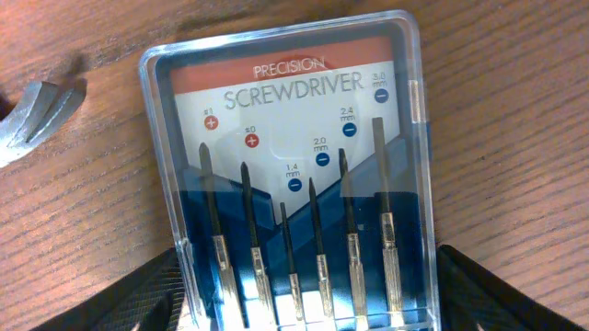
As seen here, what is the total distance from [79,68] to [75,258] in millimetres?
63

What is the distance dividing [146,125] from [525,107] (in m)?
0.117

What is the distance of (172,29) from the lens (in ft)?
0.291

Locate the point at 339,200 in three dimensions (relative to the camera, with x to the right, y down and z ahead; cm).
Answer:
(1.3, 1.0, 8.4)

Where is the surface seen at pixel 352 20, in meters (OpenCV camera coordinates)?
(0.017, -0.040, 0.082)

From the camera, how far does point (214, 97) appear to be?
0.082 meters

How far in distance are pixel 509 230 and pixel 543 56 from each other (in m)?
0.055

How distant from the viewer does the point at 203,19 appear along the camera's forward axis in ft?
0.289

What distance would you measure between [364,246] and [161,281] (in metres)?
0.055

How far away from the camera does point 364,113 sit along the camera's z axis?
0.081 m

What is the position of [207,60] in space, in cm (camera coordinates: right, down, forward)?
(-2.3, -2.8, 8.1)

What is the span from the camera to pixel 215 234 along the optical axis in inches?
3.38

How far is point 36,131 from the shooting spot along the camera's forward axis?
84 millimetres

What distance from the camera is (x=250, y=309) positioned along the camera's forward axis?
3.43 inches

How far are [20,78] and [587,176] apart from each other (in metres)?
0.180

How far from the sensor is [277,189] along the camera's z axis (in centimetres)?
8.5

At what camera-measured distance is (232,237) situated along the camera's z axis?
0.086m

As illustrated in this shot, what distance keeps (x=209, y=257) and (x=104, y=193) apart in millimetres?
42
